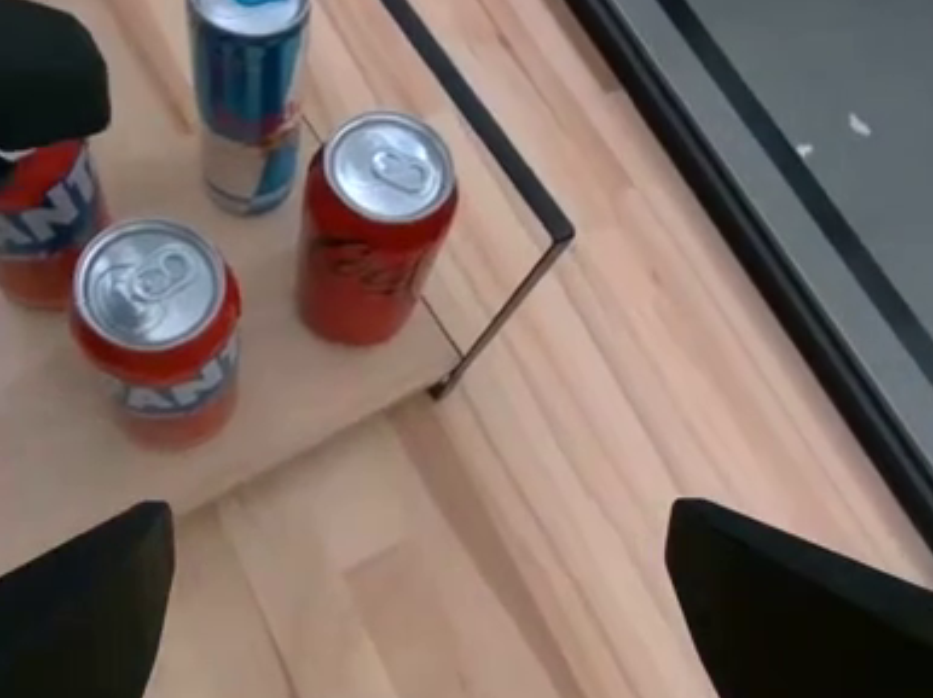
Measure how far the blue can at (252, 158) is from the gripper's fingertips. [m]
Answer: 0.321 metres.
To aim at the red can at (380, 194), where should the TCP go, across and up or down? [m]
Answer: Left 0.002 metres; up 0.019 metres.
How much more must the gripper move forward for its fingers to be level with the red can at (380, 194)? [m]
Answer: 0.229 metres.
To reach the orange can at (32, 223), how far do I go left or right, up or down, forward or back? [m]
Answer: Left 0.148 metres; up 0.006 metres; forward 0.238 metres.
